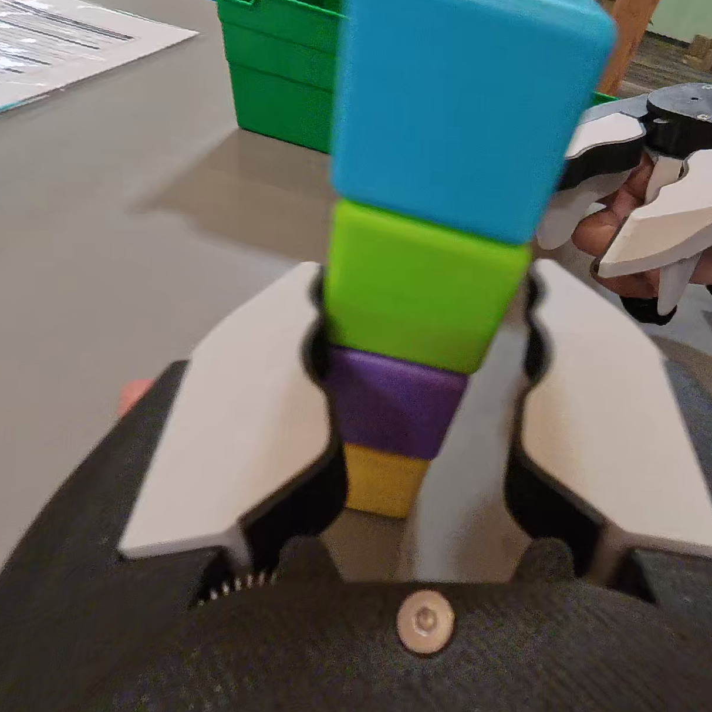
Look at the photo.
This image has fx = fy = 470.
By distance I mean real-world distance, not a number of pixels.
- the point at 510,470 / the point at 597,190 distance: 8 in
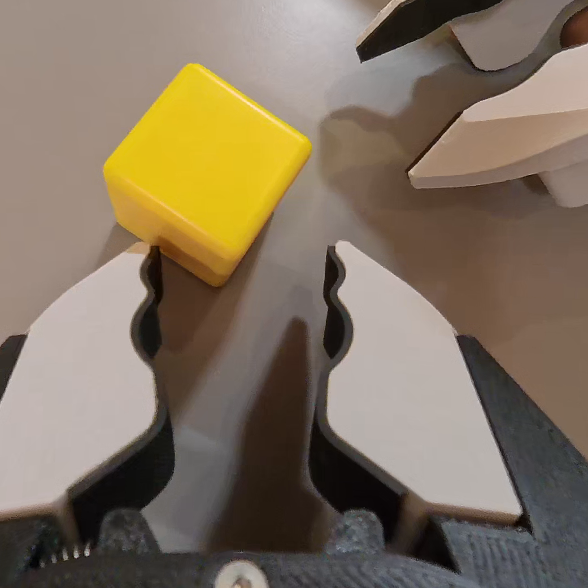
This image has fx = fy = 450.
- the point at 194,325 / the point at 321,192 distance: 3 in
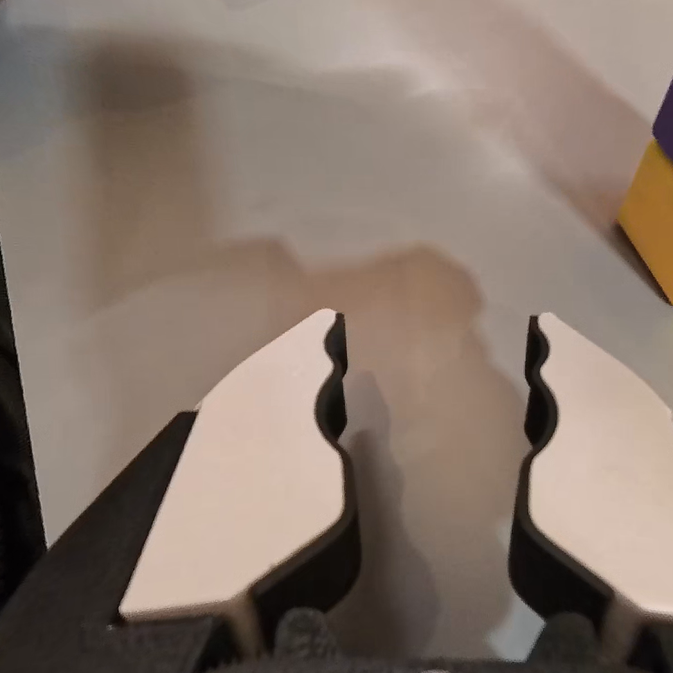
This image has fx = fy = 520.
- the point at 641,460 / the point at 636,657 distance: 1 in
